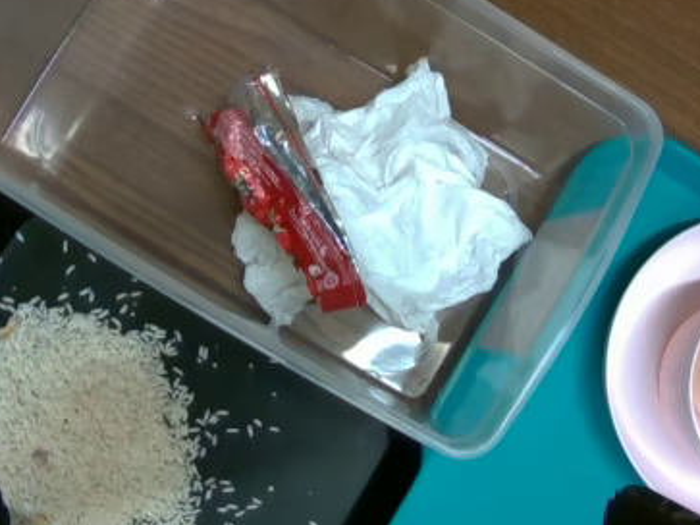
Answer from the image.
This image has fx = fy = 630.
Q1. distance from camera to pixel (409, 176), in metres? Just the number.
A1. 0.349

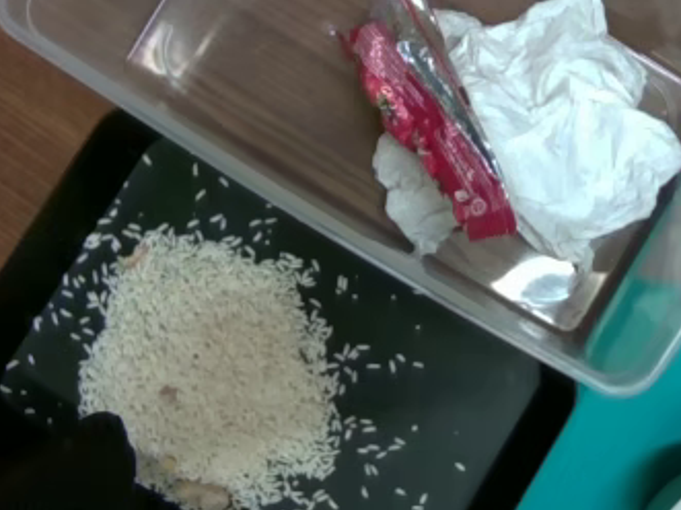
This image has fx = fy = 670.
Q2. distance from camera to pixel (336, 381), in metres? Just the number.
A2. 0.368

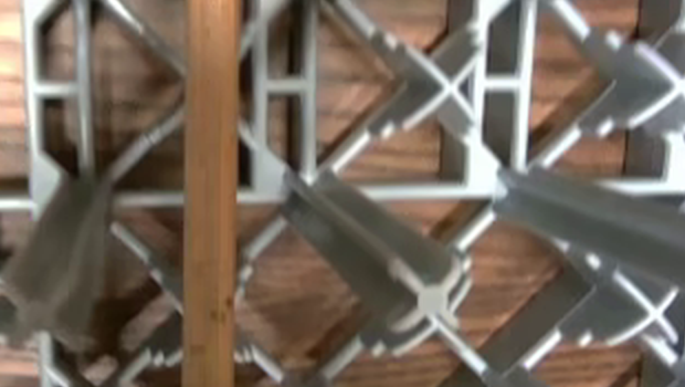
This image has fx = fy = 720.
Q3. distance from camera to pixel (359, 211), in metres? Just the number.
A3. 0.129

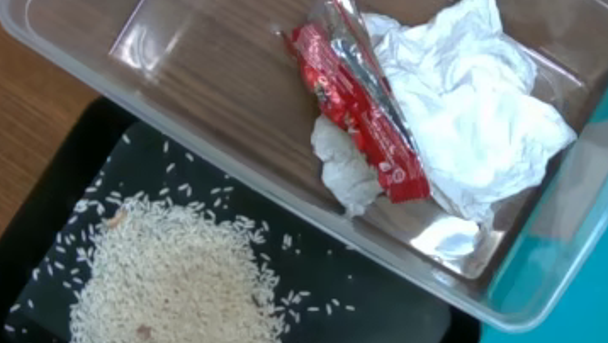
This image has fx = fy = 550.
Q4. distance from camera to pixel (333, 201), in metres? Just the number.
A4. 0.365

